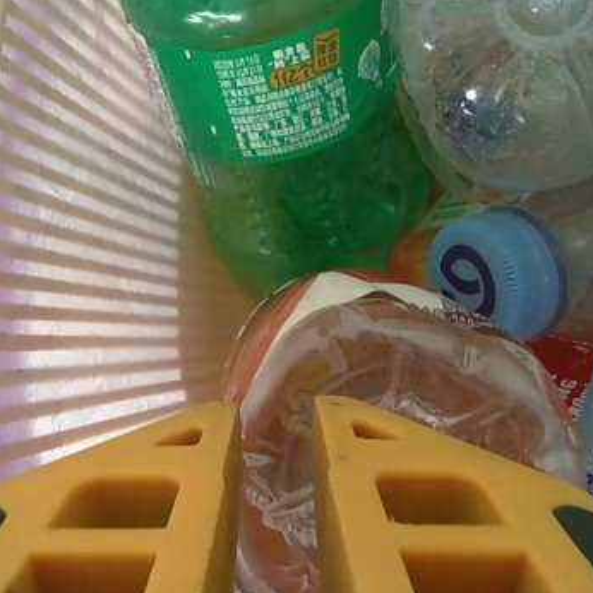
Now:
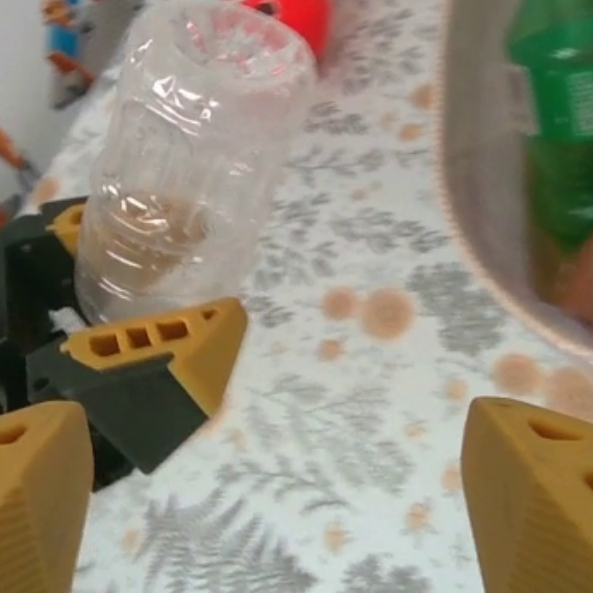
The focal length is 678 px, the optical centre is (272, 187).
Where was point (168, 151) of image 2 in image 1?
out of view
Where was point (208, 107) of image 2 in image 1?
out of view
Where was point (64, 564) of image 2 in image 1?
on the gripper
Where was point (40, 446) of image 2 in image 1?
on the gripper
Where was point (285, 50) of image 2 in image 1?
out of view
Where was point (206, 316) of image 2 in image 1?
out of view
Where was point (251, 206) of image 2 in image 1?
out of view
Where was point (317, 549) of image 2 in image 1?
hidden
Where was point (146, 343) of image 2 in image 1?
out of view
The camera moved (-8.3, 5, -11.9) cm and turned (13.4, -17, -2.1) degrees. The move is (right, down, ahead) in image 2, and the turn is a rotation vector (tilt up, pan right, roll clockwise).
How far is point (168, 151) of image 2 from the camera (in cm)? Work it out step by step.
Match in image 1: out of view, so can't triangulate
Estimated depth ≈ 23.3 cm
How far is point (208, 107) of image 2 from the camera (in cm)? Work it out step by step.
Match in image 1: out of view, so can't triangulate
Estimated depth ≈ 22.5 cm
